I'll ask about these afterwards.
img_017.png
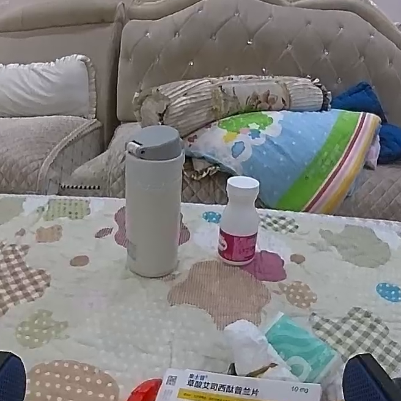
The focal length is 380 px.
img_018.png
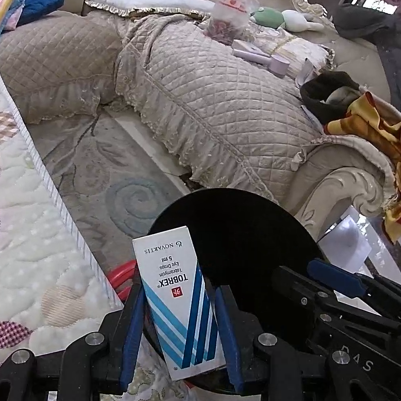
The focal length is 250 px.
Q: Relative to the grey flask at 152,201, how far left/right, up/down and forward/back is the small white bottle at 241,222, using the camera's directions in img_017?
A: Right 103 millimeters, down 18 millimeters, forward 56 millimeters
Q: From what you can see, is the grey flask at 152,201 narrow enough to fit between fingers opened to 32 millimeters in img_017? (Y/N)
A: N
